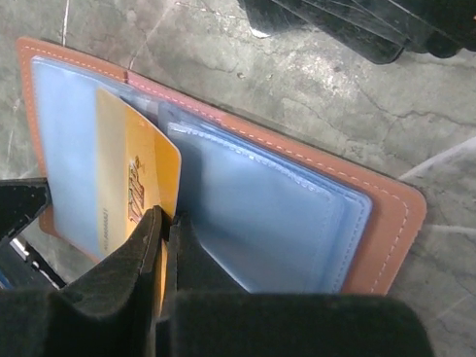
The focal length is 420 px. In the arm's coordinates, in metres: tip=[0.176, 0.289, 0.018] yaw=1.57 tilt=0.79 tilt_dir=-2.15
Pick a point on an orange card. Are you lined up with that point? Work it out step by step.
Orange card: pixel (131, 184)
Spot straight below the gripper: (182, 210)
Offset right in the image ≈ -0.024 m
Offset up in the image ≈ 0.004 m
Image right, in the arm's axes = (cos(yaw), sin(yaw)) = (cos(1.57), sin(1.57)) = (0.001, 1.000)
Image up, in the arm's axes = (-sin(yaw), cos(yaw)) = (-1.000, 0.001)
Move = offset right × image right + offset up × image up = -0.024 × (0.001, 1.000) + 0.004 × (-1.000, 0.001) = (-0.004, -0.024) m
Target = tip + move = (0.176, 0.289) + (-0.004, -0.024) = (0.172, 0.265) m
Length of the move = √((-0.004)² + (-0.024)²) = 0.024 m
Lined up (within 0.02 m)? 0.024 ≥ 0.02, so no
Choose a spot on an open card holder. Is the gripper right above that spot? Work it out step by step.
Open card holder: pixel (251, 197)
Spot straight below the gripper: (182, 210)
Offset right in the image ≈ 0.028 m
Offset up in the image ≈ 0.017 m
Image right, in the arm's axes = (cos(yaw), sin(yaw)) = (cos(1.57), sin(1.57)) = (0.001, 1.000)
Image up, in the arm's axes = (-sin(yaw), cos(yaw)) = (-1.000, 0.001)
Move = offset right × image right + offset up × image up = 0.028 × (0.001, 1.000) + 0.017 × (-1.000, 0.001) = (-0.017, 0.028) m
Target = tip + move = (0.176, 0.289) + (-0.017, 0.028) = (0.159, 0.317) m
Length of the move = √((-0.017)² + 0.028²) = 0.033 m
Lined up (within 0.02 m)? 0.033 ≥ 0.02, so no
